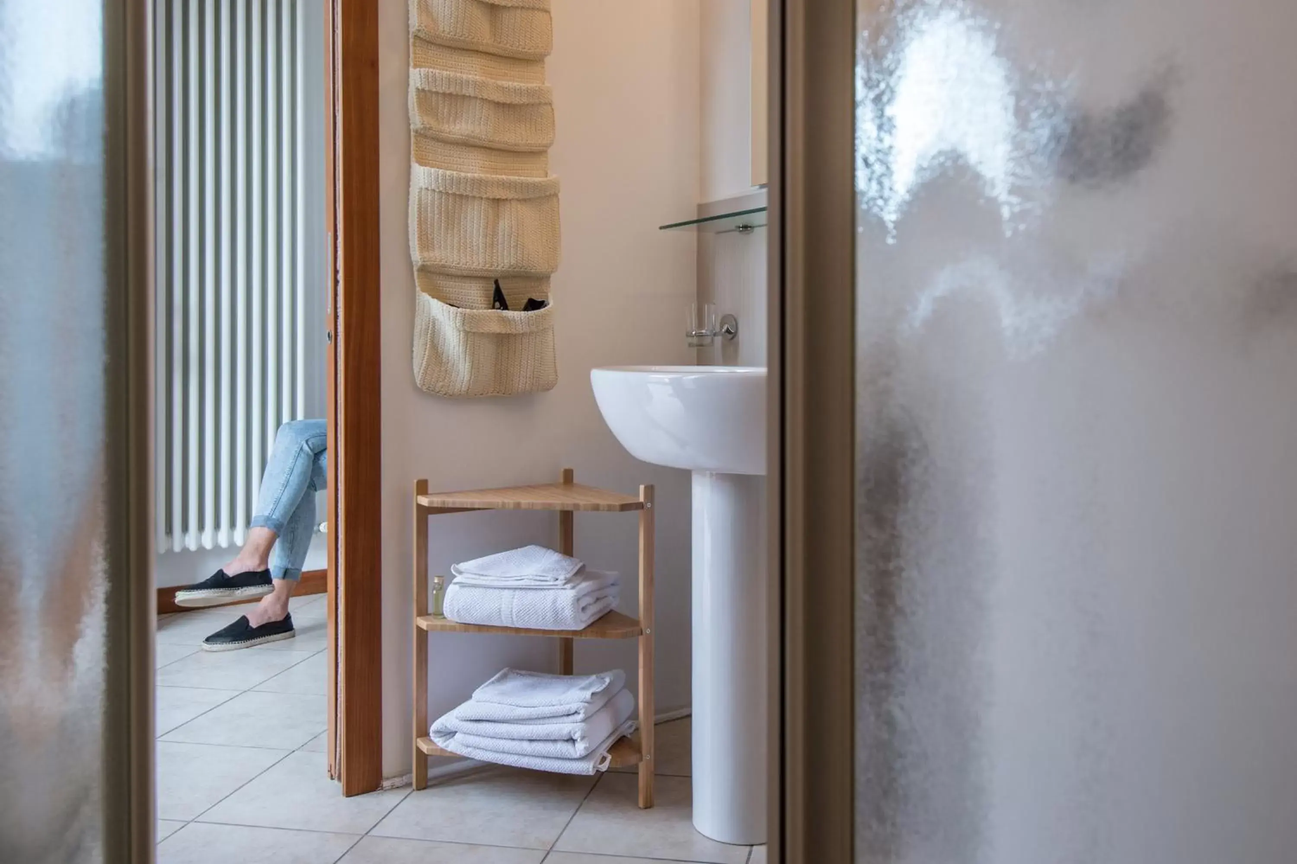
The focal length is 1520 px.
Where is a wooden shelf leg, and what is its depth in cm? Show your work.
Location: (645, 646)
Endpoints: (645, 488), (645, 807)
Span in the image = 807 − 488 = 319 px
True span ≈ 56.1 cm
Distance = focal length × true span ÷ span in the image = 1520 × 56.1 ÷ 319 = 267.3 cm
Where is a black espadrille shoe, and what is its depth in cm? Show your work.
Location: (226, 588)
Endpoints: (175, 597), (273, 580)
Span in the image = √((273 − 175)² + (597 − 580)²) = 99 px
True span ≈ 25.2 cm
Distance = focal length × true span ÷ span in the image = 1520 × 25.2 ÷ 99 = 386.9 cm
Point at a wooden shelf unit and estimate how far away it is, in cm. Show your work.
Location: (599, 629)
Endpoints: (485, 489), (643, 806)
Span in the image = √((643 − 485)² + (806 − 489)²) = 354 px
True span ≈ 62.2 cm
Distance = focal length × true span ÷ span in the image = 1520 × 62.2 ÷ 354 = 267.1 cm
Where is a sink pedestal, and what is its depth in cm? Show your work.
Location: (723, 564)
Endpoints: (688, 366), (750, 841)
Span in the image = √((750 − 688)² + (841 − 366)²) = 479 px
True span ≈ 79.0 cm
Distance = focal length × true span ÷ span in the image = 1520 × 79.0 ÷ 479 = 250.7 cm
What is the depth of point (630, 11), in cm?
297.9
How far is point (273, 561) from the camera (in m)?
3.818
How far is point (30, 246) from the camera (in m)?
1.600
